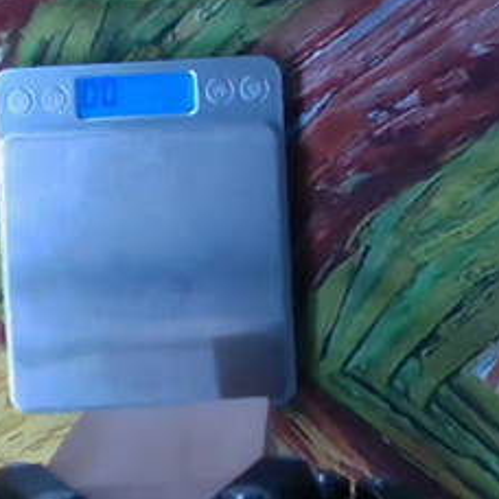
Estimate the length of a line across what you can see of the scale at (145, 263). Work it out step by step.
Physical span ≈ 9.9 cm
Opposite edges: (4, 242), (288, 228)
Apparent span = √((288 - 4)² + (242 - 228)²) = 284 px
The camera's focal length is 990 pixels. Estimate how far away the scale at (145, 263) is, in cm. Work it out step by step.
Distance from the camera = focal length · physical span / apparent span = 990 · 9.9 / 284 = 34.5 cm
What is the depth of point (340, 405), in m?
0.353
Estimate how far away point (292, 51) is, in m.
0.345
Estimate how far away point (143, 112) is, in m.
0.341
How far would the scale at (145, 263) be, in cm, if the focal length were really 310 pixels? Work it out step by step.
Distance from the camera = focal length · physical span / apparent span = 310 · 9.9 / 284 = 10.8 cm
